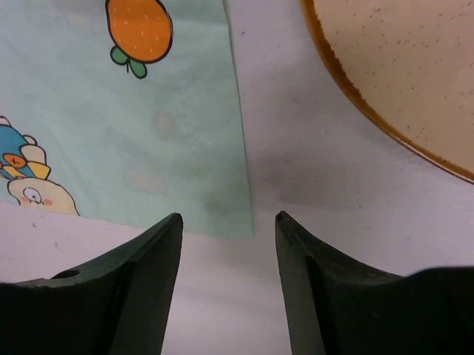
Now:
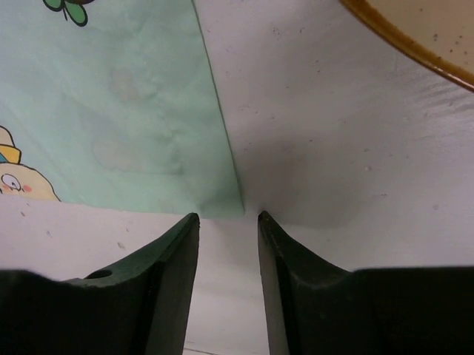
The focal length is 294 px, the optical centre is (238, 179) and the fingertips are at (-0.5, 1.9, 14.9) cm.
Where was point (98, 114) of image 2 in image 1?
[136, 145]
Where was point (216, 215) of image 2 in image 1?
[227, 234]
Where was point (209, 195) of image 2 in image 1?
[223, 218]
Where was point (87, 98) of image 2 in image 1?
[130, 132]
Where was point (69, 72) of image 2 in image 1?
[119, 110]
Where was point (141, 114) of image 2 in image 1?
[176, 148]
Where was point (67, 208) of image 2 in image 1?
[83, 222]
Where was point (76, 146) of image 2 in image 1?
[109, 169]
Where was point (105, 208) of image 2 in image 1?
[123, 225]
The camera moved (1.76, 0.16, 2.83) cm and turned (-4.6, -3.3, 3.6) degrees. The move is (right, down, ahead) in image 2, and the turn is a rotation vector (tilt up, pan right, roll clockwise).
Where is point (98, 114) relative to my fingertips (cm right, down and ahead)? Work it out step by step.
Same point in image 1: (136, 145)
Lens distortion: small
Without the rotation = (136, 145) rotated by (4.6, 3.3, -3.6) degrees = (151, 128)
Disparity in x = 151 - 98 = 53 px
Pixels from centre = 151 - 238 = -87 px
Depth = (focal length × move right - pixels from centre × move ahead) / disparity = (294 × 1.76 - (-87) × 2.83) / 53 = (517.44 - (-246.21)) / 53 = 763.65 / 53 = 14.4 cm
Right of the camera = (x - centre x) × depth / focal length = (98 - 238) × 14.4 / 294 = -6.9 cm
Down from the camera = (y - centre y) × depth / focal length = (114 - 179) × 14.4 / 294 = -3.2 cm
From the fingertips = (right, down, depth) - fingertips = (-6.9, -3.2, 14.4) - (-0.5, 1.9, 14.9) = (-6.4, -5.1, -0.5) cm
Would the fingertips close on that exact spot? no
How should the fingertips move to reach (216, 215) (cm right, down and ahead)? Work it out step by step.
Same point in image 1: (227, 234)
Lens distortion: small
Without the rotation = (227, 234) rotated by (4.6, 3.3, -3.6) degrees = (247, 210)
Disparity in x = 247 - 216 = 31 px
Pixels from centre = 247 - 238 = 9 px
Depth = (focal length × move right - pixels from centre × move ahead) / disparity = (294 × 1.76 - 9 × 2.83) / 31 = (517.44 - 25.47) / 31 = 491.97 / 31 = 15.9 cm
Right of the camera = (x - centre x) × depth / focal length = (216 - 238) × 15.9 / 294 = -1.2 cm
Down from the camera = (y - centre y) × depth / focal length = (215 - 179) × 15.9 / 294 = 1.9 cm
From the fingertips = (right, down, depth) - fingertips = (-1.2, 1.9, 15.9) - (-0.5, 1.9, 14.9) = (-0.7, 0.0, 1.0) cm
Would the fingertips close on that exact spot? maybe
